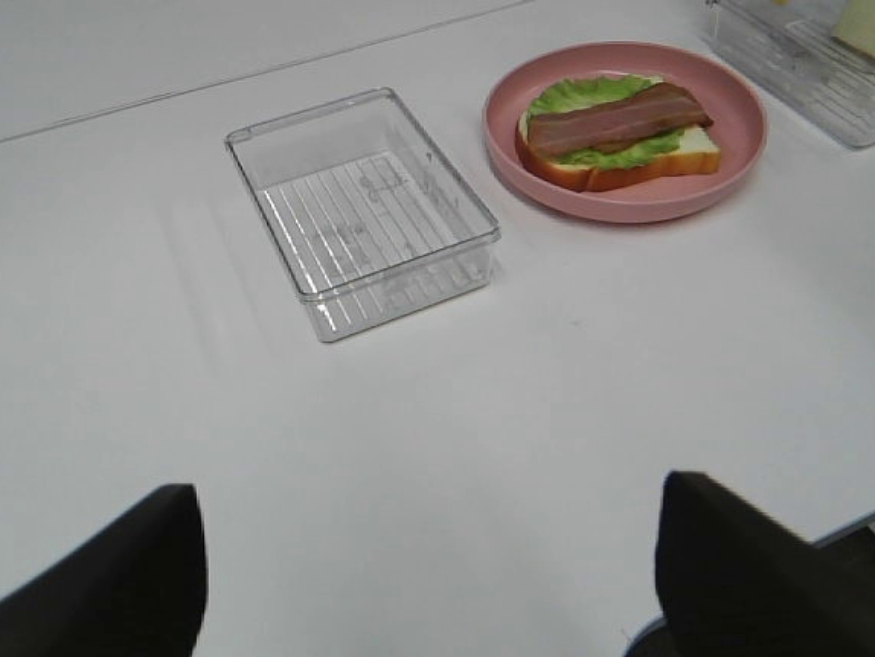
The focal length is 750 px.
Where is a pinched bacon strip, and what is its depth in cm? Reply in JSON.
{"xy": [613, 125], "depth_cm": 55.6}
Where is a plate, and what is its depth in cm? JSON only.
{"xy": [663, 198], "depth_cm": 54.0}
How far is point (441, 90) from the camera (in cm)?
66.2
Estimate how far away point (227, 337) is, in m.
0.483
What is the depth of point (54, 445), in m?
0.434
